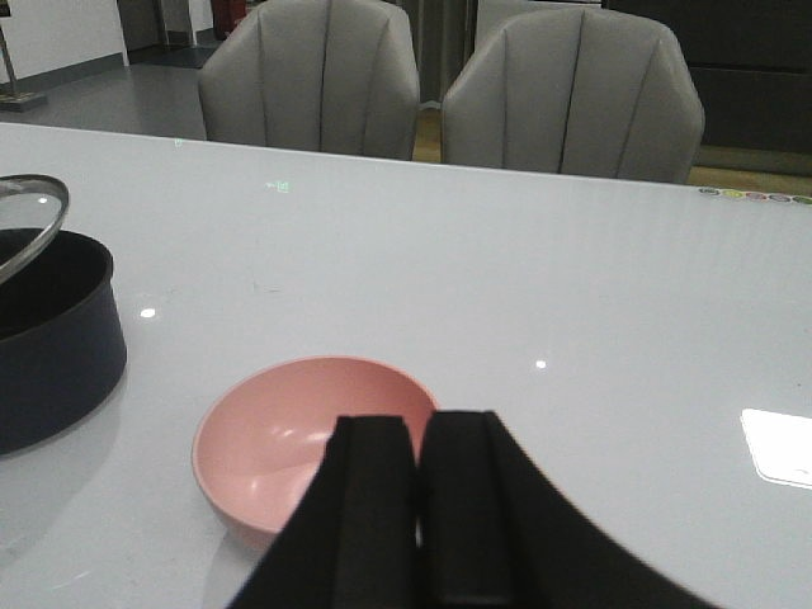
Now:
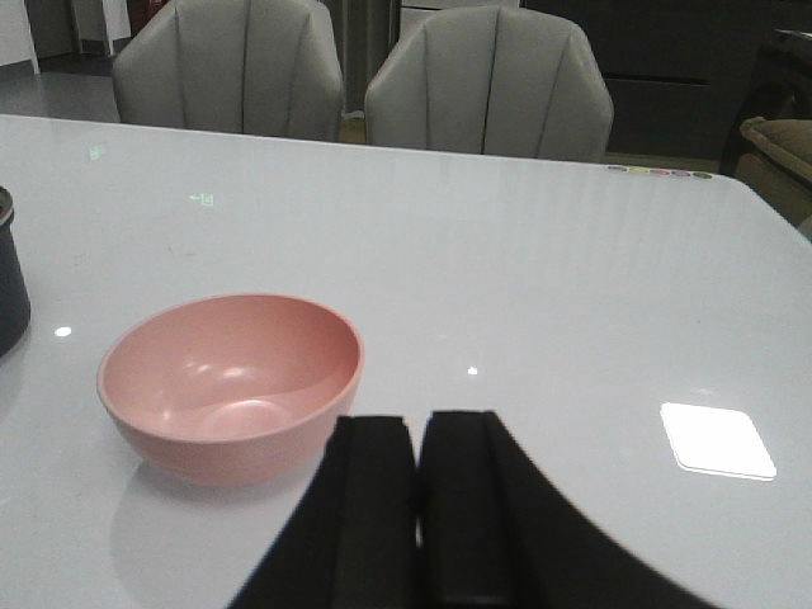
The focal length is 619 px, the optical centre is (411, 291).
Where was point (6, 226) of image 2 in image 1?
[108, 281]
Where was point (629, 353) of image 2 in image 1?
[719, 424]
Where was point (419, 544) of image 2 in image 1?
on the gripper
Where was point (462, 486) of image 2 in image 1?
on the gripper
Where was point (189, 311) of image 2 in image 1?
[274, 377]
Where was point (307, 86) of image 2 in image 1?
[384, 96]
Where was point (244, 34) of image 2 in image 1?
[323, 43]
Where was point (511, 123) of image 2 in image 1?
[593, 132]
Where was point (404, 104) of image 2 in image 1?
[481, 114]
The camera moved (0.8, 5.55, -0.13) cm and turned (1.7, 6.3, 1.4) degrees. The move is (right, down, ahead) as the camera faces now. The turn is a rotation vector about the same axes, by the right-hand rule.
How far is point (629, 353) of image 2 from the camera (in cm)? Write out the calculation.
Match in image 1: (719, 424)
Lens distortion: small
With the camera's turn undone = (719, 424) rotated by (-1.7, -6.3, -1.4) degrees = (643, 430)
Parallax in y = 430 − 353 = 77 px
Pixels from centre = 430 − 291 = 139 px
Depth = (focal length × move down − pixels from centre × move ahead) / parallax = (619 × 5.55 − 139 × (-0.13)) / 77 = (3435.45 − (-18.07)) / 77 = 3453.52 / 77 = 44.9 cm
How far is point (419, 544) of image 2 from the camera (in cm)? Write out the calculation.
Match in image 1: it moves with the camera, so can't triangulate
Depth by eye ≈ 8.5 cm
